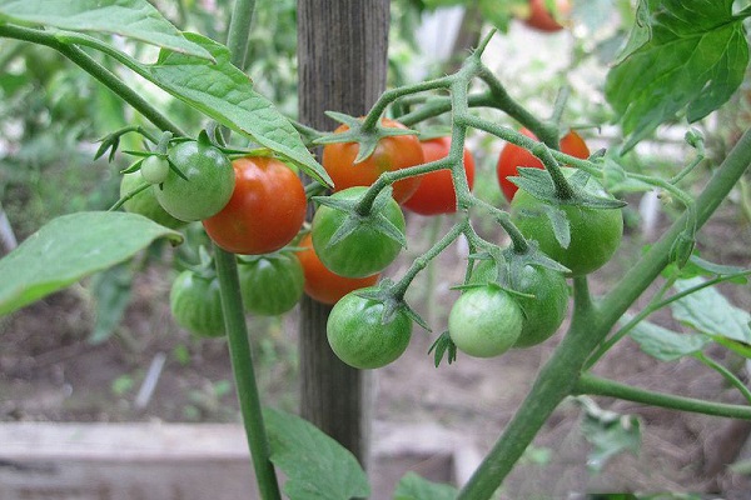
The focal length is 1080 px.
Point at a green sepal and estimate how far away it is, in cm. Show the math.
Location: (551, 194)
Opposite edges: (508, 178), (625, 205)
Size in the image = √((625 - 508)² + (205 - 178)²) = 120 px
True size ≈ 3.2 cm
Depth = focal length × true size / size in the image = 1080 × 3.2 / 120 = 28.8 cm
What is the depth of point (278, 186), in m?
0.314
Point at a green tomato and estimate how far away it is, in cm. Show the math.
Location: (582, 230)
Opposite edges: (511, 210), (618, 245)
Size in the image = √((618 - 511)² + (245 - 210)²) = 113 px
True size ≈ 3.1 cm
Depth = focal length × true size / size in the image = 1080 × 3.1 / 113 = 29.6 cm
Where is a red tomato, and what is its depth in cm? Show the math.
Location: (259, 208)
Opposite edges: (230, 250), (287, 166)
Size in the image = √((287 - 230)² + (250 - 166)²) = 102 px
True size ≈ 3.0 cm
Depth = focal length × true size / size in the image = 1080 × 3.0 / 102 = 31.8 cm
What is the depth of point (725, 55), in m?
0.342
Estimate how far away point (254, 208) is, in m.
0.309
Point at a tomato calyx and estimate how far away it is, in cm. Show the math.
Location: (361, 134)
Opposite edges: (316, 139), (417, 134)
Size in the image = √((417 - 316)² + (139 - 134)²) = 101 px
True size ≈ 3.0 cm
Depth = focal length × true size / size in the image = 1080 × 3.0 / 101 = 32.1 cm
